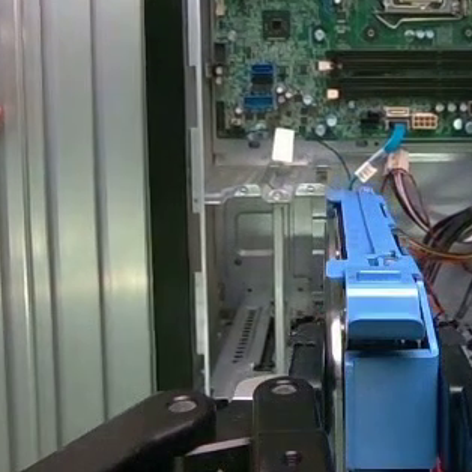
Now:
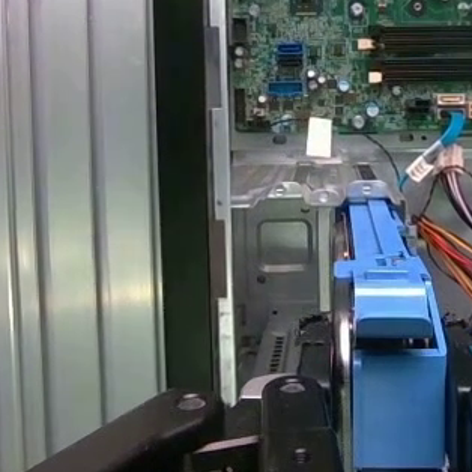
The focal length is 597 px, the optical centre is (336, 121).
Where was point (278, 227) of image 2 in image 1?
[252, 218]
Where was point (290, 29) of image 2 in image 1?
[263, 51]
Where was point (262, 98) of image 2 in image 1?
[238, 110]
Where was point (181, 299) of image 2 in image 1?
[165, 273]
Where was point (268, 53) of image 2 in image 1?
[244, 71]
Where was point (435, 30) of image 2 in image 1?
[385, 54]
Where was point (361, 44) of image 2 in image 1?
[321, 66]
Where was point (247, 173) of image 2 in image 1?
[221, 174]
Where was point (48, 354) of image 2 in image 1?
[58, 323]
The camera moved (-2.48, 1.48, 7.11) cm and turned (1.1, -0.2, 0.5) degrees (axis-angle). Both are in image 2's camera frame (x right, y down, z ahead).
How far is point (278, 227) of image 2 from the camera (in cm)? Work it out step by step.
Match in image 1: (252, 218)
Lens distortion: small
Without the rotation = (252, 218) rotated by (-1.1, 0.2, -0.5) degrees = (255, 230)
Parallax in x = 255 − 278 = -23 px
Pixels from centre = 255 − 336 = -81 px
Depth = (focal length × move right − pixels from centre × move ahead) / parallax = (597 × (-2.48) − (-81) × 7.11) / (-23) = (-1480.56 − (-575.91)) / (-23) = -904.65 / (-23) = 39.3 cm
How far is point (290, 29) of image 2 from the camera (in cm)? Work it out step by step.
Match in image 1: (263, 51)
Lens distortion: small
Without the rotation = (263, 51) rotated by (-1.1, 0.2, -0.5) degrees = (265, 63)
Parallax in y = 63 − 29 = 34 px
Pixels from centre = 63 − 121 = -58 px
Depth = (focal length × move down − pixels from centre × move ahead) / parallax = (597 × 1.48 − (-58) × 7.11) / 34 = (883.56 − (-412.38)) / 34 = 1295.94 / 34 = 38.1 cm
